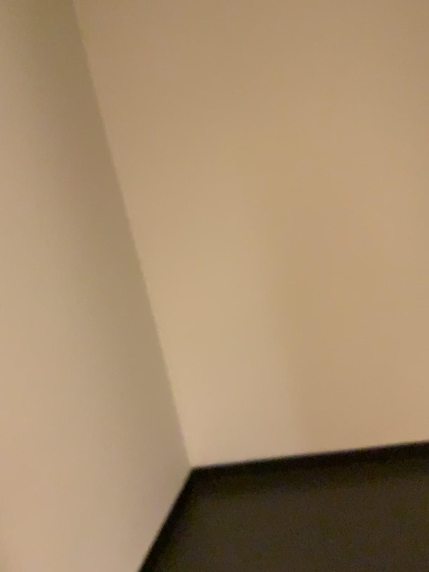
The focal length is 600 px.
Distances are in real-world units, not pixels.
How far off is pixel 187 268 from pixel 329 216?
79 cm

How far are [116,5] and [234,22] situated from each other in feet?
2.00

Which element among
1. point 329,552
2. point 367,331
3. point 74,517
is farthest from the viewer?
point 367,331

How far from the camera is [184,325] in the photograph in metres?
3.25

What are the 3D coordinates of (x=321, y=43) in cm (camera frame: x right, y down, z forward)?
(51, -115, 283)

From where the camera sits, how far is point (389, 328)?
3019 millimetres

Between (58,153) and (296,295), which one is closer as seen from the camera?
(58,153)

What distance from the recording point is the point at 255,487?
3.10m

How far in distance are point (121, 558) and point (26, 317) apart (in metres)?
1.08

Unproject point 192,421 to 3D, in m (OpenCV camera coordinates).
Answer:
(-0.12, 0.76, 3.34)

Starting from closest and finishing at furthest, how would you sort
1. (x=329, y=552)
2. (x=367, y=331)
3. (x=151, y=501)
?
1. (x=329, y=552)
2. (x=151, y=501)
3. (x=367, y=331)

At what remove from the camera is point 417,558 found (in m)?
2.29

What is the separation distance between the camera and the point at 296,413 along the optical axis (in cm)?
321

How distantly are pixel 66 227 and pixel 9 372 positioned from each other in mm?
807

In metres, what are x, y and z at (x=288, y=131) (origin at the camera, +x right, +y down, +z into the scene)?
(0.37, -0.76, 2.94)

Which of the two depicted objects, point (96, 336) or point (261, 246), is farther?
point (261, 246)

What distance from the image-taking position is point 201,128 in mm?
3029

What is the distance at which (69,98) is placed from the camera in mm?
2813

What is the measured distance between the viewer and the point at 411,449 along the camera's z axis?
10.2 feet

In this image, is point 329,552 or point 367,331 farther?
point 367,331

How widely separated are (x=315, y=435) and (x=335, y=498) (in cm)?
43

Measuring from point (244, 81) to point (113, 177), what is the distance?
830mm

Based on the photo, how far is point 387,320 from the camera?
3.01 metres
